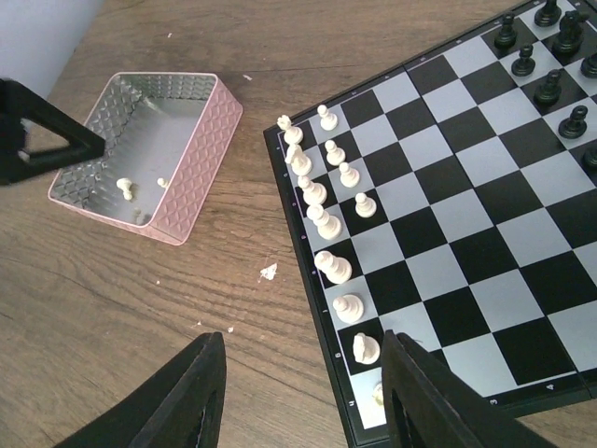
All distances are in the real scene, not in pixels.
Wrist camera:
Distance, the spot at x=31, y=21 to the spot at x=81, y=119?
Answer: 247mm
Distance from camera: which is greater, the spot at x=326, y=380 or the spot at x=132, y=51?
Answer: the spot at x=132, y=51
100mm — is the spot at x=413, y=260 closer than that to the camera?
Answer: nope
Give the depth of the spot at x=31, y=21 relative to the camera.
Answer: 605mm
